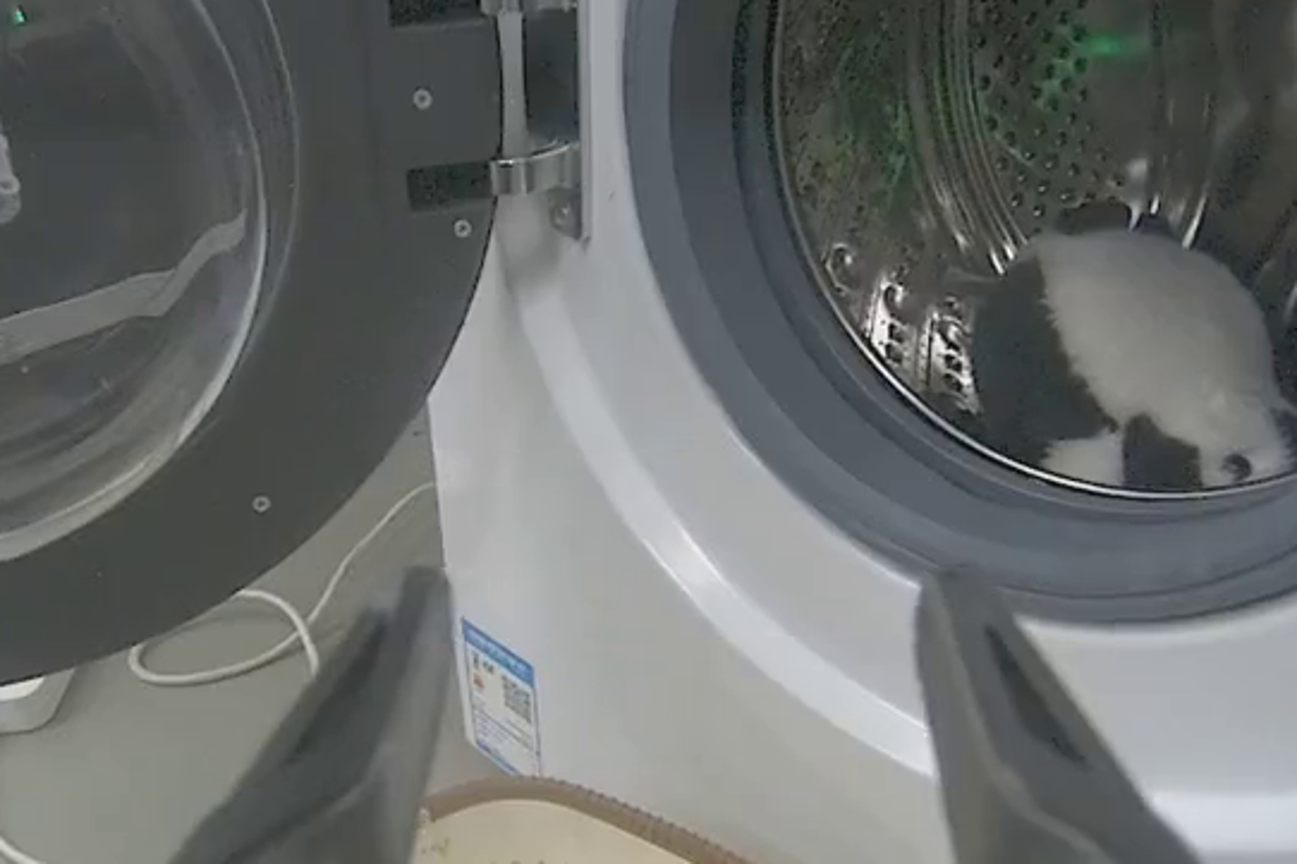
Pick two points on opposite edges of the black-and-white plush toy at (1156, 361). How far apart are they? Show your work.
True span ≈ 14.9 cm
Edges: (972, 361), (1271, 361)
Span in pixels = 1271 - 972 = 299 px
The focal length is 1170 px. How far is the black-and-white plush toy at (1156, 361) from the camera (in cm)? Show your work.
Distance from the camera = focal length · true span / span in pixels = 1170 · 14.9 / 299 = 58.3 cm
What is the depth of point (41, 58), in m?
0.370
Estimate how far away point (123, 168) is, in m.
0.393
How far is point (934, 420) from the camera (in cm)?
55.4
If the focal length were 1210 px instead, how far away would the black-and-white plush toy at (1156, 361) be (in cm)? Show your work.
Distance from the camera = focal length · true span / span in pixels = 1210 · 14.9 / 299 = 60.3 cm
